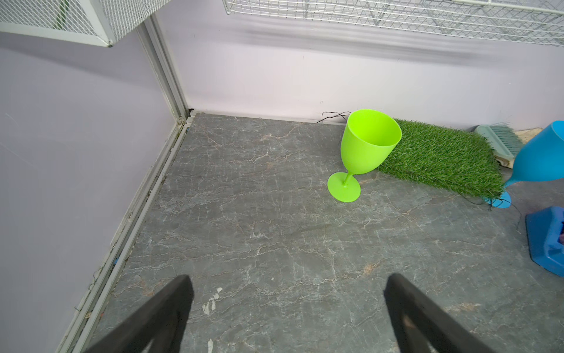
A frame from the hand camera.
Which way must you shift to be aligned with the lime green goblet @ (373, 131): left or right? right
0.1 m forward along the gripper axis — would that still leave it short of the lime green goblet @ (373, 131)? Yep
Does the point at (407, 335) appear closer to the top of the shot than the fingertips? Nope
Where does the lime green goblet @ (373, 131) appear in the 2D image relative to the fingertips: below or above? Above
